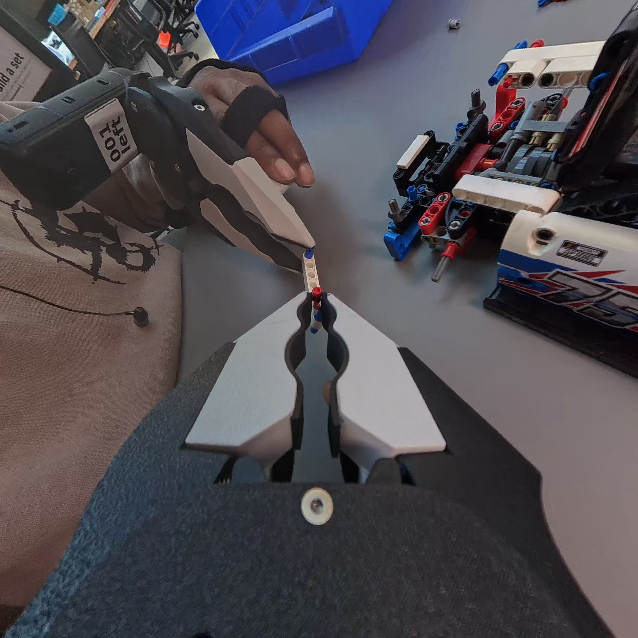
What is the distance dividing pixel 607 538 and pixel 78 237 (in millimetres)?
410

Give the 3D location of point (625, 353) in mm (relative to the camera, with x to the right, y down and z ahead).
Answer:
(121, 14, 106)

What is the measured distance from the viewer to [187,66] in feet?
11.14

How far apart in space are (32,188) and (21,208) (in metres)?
0.13

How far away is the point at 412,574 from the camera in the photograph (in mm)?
42

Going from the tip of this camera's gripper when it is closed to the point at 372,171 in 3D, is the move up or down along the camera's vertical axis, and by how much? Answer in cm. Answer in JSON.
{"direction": "up", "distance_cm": 10.8}

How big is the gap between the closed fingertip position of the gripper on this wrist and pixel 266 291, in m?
0.09

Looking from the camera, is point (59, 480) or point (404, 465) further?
point (59, 480)

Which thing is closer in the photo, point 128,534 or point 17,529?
point 128,534

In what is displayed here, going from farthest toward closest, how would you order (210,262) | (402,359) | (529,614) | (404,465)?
1. (210,262)
2. (402,359)
3. (404,465)
4. (529,614)

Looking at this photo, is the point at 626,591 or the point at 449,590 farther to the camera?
the point at 626,591

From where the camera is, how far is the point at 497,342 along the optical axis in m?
0.14

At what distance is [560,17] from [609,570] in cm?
31.5

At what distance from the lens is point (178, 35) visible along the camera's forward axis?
359.8cm

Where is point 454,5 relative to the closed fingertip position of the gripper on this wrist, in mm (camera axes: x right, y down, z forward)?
(124, -274, 93)

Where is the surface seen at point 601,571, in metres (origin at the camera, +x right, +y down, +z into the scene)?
(0.099, 0.088, 0.094)

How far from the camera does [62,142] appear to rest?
157 mm

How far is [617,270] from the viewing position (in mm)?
89

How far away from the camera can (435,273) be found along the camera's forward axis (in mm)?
146

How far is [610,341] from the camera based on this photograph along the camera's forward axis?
0.11 m

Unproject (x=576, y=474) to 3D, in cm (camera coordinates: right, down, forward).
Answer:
(10.1, 6.1, 10.5)

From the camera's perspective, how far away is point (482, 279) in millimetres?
149

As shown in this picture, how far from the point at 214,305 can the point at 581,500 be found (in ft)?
0.90

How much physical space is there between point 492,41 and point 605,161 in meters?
0.20

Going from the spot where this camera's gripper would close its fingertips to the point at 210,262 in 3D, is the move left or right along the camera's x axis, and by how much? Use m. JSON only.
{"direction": "left", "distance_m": 0.121}

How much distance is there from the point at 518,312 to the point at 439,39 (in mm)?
270

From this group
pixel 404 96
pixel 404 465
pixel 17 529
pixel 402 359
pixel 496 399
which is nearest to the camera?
pixel 404 465
